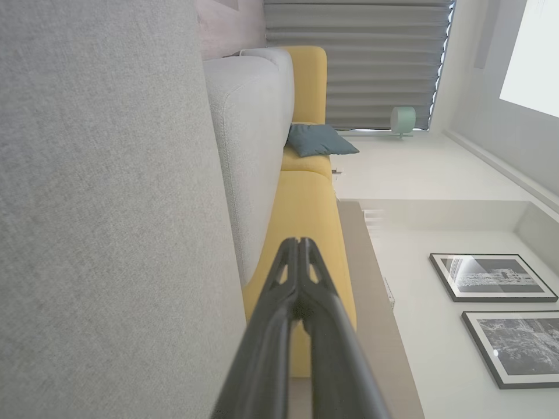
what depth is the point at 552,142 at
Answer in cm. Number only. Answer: 205.8
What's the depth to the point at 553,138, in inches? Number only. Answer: 80.7
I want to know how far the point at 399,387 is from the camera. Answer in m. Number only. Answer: 0.910
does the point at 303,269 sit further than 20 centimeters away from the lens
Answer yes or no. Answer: no
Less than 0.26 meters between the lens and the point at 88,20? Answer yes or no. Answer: yes
